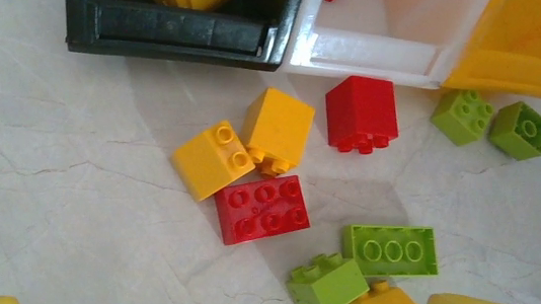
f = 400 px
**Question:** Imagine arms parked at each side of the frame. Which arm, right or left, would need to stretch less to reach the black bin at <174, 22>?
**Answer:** left

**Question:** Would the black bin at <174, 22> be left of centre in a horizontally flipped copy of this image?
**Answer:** no

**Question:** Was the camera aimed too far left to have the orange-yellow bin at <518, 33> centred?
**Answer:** yes

